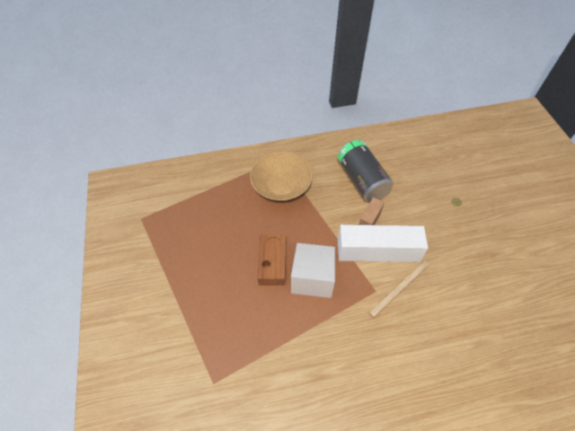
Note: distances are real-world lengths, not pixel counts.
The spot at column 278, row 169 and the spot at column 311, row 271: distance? approximately 10.7 inches
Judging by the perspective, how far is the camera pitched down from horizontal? approximately 57°
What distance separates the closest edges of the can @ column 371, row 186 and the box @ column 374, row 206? approximately 0.5 inches
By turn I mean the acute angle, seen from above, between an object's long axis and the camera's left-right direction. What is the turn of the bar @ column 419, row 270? approximately 41°
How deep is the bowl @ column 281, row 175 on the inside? approximately 1.2 inches
